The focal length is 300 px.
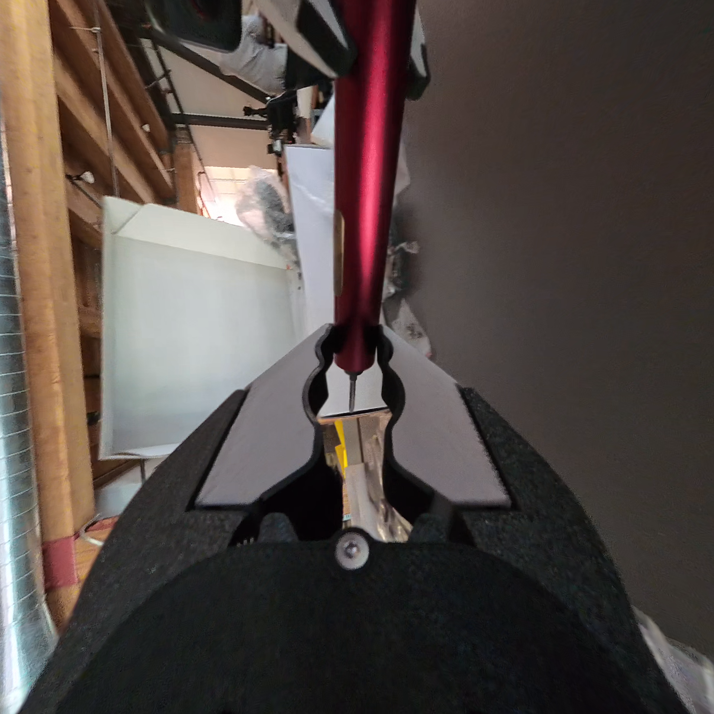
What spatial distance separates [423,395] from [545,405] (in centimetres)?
8.1

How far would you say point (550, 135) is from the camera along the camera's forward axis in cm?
12.0

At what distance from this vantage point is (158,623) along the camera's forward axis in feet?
0.142

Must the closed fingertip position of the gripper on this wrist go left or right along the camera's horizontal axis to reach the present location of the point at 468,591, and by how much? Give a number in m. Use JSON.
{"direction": "right", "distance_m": 0.017}

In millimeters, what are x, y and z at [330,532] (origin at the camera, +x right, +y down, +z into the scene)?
(-30, 203, 346)

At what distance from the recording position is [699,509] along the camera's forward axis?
0.089m

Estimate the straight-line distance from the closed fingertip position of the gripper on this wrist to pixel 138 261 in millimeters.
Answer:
477

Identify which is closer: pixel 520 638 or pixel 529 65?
pixel 520 638

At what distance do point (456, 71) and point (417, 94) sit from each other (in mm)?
118

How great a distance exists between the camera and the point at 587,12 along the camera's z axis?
0.338ft

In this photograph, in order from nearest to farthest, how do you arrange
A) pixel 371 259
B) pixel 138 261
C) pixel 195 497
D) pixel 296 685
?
pixel 296 685
pixel 195 497
pixel 371 259
pixel 138 261

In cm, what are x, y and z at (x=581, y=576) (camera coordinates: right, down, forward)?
(3.9, 3.8, 5.2)

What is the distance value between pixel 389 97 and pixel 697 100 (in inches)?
3.22

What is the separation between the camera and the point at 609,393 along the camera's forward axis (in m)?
0.110

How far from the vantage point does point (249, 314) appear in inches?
21.70

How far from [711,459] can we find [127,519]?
5.86 inches

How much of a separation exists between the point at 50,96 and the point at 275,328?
3.645m

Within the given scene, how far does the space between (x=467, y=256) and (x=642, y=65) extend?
0.315 ft

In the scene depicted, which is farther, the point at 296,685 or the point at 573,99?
the point at 573,99

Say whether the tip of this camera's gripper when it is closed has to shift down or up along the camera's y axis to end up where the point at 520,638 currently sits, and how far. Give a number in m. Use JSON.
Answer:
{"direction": "down", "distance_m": 0.054}

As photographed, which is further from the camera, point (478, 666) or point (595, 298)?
point (595, 298)

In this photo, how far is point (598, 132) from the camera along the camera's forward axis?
10.4 cm

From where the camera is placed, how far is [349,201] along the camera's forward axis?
9.6 centimetres

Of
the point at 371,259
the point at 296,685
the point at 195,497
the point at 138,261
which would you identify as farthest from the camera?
the point at 138,261

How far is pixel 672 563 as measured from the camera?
9.7 centimetres

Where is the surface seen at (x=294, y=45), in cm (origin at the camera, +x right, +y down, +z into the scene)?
(-1.7, -8.3, 8.0)

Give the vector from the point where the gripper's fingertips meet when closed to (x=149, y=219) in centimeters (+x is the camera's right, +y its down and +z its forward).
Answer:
(-30.6, -18.8, 28.9)
